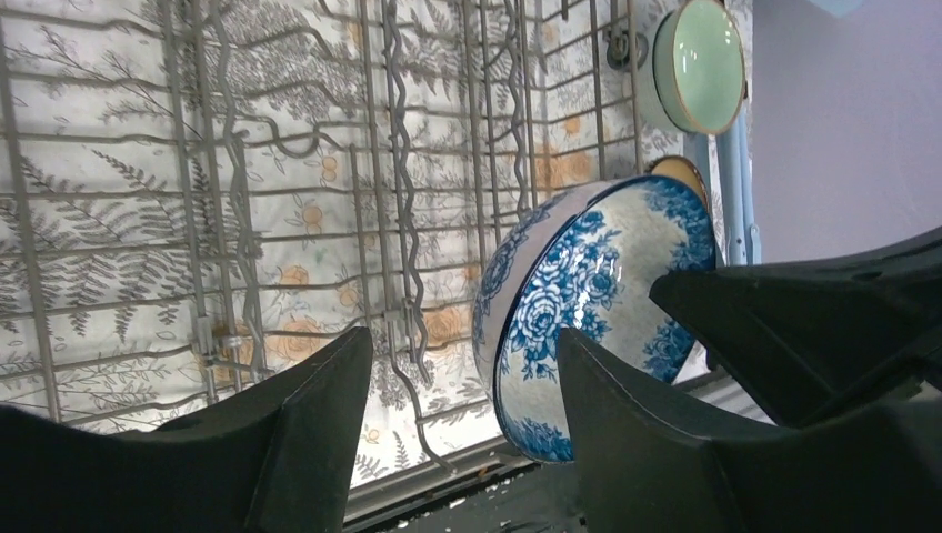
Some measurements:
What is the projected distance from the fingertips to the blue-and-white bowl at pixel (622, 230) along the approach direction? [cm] approx. 6.7 cm
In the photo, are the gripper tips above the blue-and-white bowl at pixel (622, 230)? no
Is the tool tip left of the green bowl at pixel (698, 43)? yes
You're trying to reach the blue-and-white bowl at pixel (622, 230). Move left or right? right
